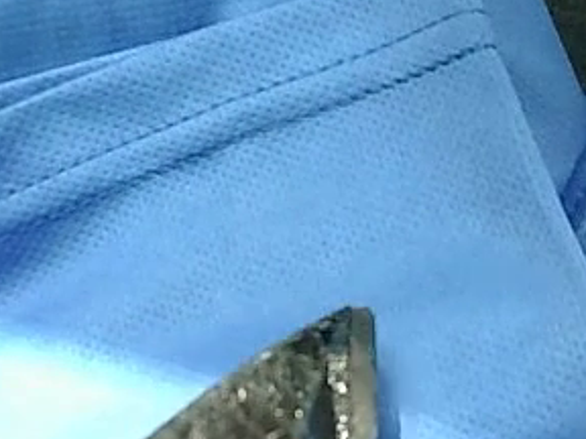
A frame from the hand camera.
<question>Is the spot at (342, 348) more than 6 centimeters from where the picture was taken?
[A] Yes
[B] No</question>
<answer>A</answer>
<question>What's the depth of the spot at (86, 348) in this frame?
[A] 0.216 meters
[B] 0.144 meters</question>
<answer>B</answer>
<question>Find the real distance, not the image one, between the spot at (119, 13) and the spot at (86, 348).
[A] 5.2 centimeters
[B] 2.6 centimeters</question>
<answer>A</answer>
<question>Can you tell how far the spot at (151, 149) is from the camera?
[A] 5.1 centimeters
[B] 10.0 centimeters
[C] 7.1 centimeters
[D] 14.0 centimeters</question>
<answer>D</answer>
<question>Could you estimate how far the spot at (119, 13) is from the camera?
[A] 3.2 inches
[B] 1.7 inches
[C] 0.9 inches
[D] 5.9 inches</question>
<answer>D</answer>
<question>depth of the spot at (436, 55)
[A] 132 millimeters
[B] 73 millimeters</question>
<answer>A</answer>
